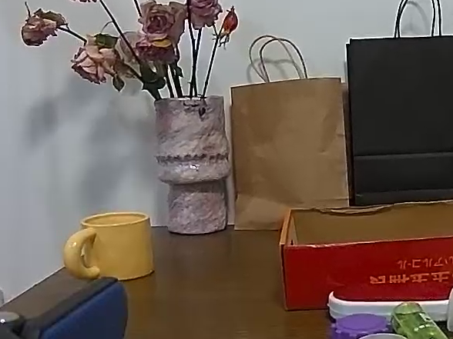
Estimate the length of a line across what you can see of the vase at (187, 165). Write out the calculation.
Real size ≈ 12.4 cm
Edge pixels: (158, 167), (228, 164)
Size in the image = sqrt((228 - 158)^2 + (167 - 164)^2) = 70 px
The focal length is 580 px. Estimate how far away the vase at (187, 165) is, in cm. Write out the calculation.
Distance from the camera = focal length * real size / size in the image = 580 * 12.4 / 70 = 102.7 cm
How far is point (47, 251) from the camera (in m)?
1.12
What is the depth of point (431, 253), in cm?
57.8
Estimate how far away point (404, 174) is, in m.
0.97
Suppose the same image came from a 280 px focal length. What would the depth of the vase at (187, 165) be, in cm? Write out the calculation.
Distance from the camera = focal length * real size / size in the image = 280 * 12.4 / 70 = 49.6 cm
